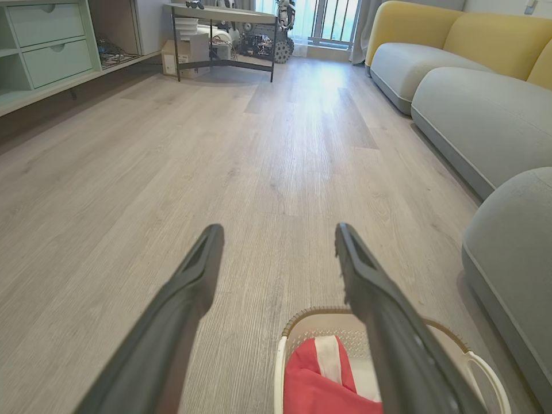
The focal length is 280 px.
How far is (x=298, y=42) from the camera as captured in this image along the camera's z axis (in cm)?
340.4

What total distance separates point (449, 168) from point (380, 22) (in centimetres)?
201.2

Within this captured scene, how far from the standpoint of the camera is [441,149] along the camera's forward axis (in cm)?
128.9

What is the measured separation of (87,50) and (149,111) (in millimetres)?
375

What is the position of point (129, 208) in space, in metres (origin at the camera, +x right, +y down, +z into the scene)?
(-0.452, 0.004, 0.875)

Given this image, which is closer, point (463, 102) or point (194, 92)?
point (463, 102)

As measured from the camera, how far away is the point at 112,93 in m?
1.725

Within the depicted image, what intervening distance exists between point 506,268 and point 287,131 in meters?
1.145

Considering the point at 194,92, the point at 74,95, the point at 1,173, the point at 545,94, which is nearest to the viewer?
the point at 1,173

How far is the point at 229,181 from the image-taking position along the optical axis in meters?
1.031

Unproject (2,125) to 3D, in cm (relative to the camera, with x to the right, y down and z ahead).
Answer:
(-127.3, -38.0, 127.9)

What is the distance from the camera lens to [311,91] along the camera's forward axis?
2152 mm

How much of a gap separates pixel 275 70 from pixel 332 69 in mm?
680

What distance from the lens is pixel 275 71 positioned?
2.574 meters

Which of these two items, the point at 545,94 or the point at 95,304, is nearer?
the point at 95,304

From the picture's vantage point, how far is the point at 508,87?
1118 mm

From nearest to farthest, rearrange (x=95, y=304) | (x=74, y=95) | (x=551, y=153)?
(x=95, y=304), (x=551, y=153), (x=74, y=95)

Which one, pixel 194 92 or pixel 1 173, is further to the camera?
pixel 194 92

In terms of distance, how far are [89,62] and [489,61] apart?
7.969ft

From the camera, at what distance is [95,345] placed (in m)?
0.548

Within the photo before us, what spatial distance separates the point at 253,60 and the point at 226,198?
2479 millimetres

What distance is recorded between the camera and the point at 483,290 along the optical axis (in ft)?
1.946

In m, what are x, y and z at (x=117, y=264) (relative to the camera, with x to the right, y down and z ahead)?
(-0.390, 0.142, 0.703)
